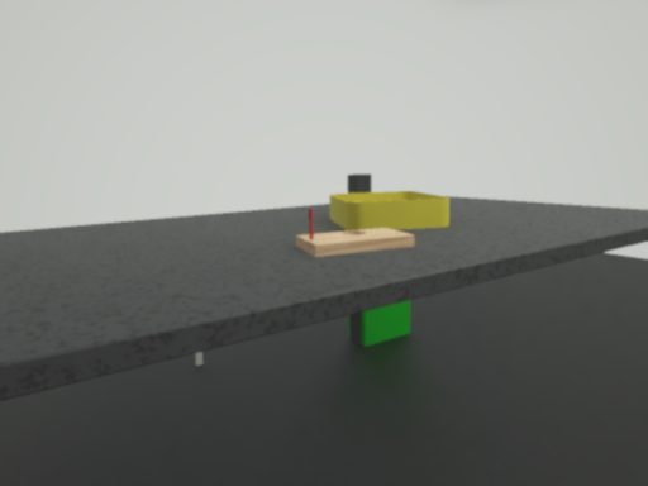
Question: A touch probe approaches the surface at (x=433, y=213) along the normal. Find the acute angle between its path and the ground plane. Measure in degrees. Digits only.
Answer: 0

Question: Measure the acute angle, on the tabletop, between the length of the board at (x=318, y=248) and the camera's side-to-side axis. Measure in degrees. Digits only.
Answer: 21

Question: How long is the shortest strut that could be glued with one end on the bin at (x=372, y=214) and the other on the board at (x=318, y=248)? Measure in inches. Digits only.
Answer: 3.3

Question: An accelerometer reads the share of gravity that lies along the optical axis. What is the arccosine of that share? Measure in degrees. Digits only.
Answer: 80

